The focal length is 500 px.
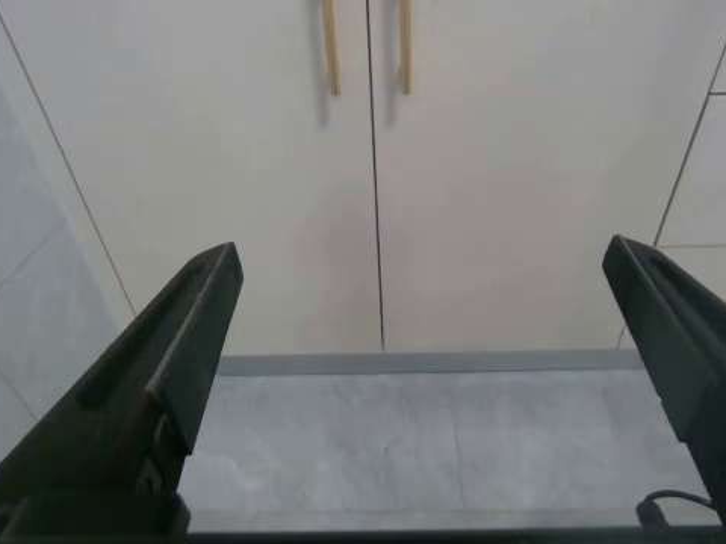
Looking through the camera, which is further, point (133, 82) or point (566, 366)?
point (566, 366)

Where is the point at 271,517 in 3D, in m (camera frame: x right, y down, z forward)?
(-0.143, 0.385, 0.775)

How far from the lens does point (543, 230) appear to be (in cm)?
71.6

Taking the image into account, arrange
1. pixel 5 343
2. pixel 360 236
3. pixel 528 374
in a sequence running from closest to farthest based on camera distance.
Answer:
pixel 5 343, pixel 360 236, pixel 528 374

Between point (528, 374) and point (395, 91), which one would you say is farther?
point (528, 374)

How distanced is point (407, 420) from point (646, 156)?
58.0 centimetres

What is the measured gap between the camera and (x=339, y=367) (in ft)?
3.17

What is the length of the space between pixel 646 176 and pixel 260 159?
52.1 centimetres

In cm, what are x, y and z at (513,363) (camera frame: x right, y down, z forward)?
(29.5, 17.9, 95.4)

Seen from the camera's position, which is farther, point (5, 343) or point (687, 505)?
point (687, 505)

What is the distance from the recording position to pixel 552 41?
0.56m

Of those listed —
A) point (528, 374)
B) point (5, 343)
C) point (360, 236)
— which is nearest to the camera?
point (5, 343)

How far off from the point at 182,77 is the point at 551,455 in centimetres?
80.1

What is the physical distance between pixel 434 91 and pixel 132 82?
358 millimetres

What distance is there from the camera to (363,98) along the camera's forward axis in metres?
0.61

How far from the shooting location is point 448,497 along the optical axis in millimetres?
787

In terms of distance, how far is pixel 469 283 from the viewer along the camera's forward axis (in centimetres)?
78.3

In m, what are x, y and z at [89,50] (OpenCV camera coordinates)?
(-0.308, -0.251, 0.576)

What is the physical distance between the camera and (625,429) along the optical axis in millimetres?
855

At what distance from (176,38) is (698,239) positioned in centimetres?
76.5

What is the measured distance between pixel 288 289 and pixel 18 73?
1.415 ft

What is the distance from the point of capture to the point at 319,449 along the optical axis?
865mm

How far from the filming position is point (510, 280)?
0.78m
